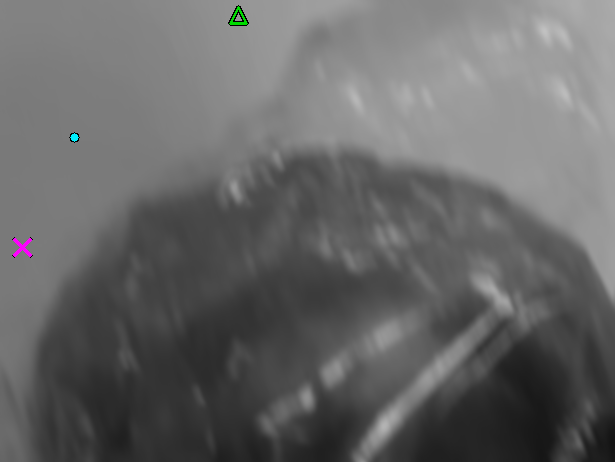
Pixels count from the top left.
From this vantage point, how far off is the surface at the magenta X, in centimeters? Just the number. 25.8
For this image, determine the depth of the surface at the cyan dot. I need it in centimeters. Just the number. 26.7
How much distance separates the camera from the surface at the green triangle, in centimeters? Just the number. 27.9
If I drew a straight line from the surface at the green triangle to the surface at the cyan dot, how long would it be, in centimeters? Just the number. 5.4
